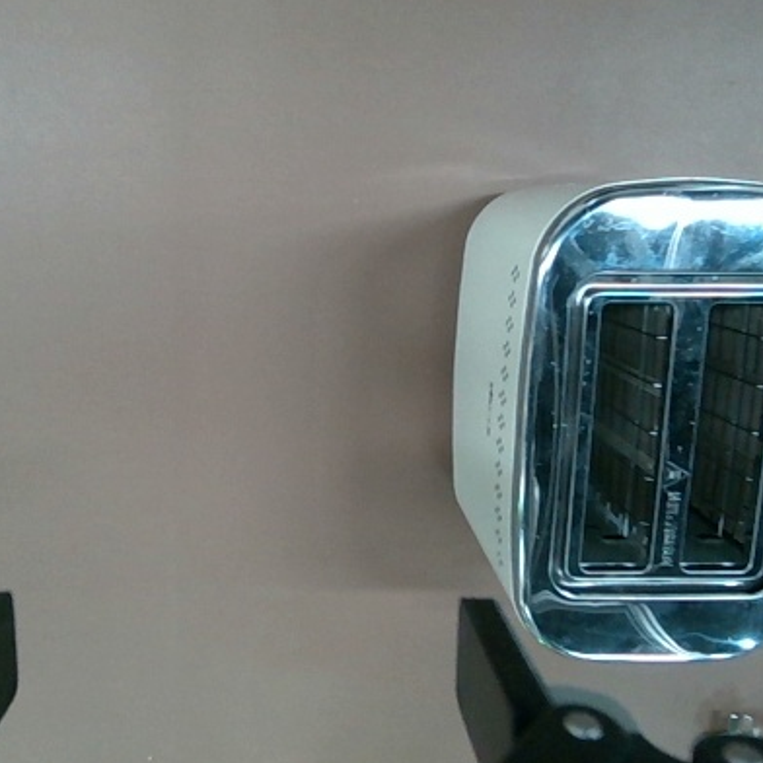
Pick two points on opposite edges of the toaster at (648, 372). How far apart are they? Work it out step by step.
Physical span ≈ 24.0 cm
Edge pixels: (648, 181), (648, 658)
Apparent span = 658 - 181 = 477 px
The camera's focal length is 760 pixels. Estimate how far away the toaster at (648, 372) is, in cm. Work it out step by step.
Distance = focal length · physical span / apparent span = 760 · 24.0 / 477 = 38.2 cm
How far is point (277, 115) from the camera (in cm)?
51.1
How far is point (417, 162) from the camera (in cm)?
51.7
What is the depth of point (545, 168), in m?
0.52
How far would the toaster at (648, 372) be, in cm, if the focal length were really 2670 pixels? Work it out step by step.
Distance = focal length · physical span / apparent span = 2670 · 24.0 / 477 = 134.3 cm
